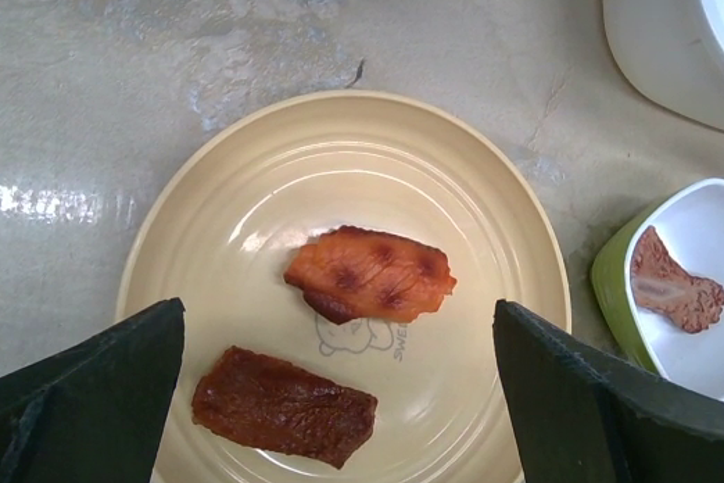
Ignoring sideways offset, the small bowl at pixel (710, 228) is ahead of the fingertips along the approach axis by 4 in.
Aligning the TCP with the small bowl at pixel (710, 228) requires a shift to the right.
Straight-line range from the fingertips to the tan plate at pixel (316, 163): 4 in.
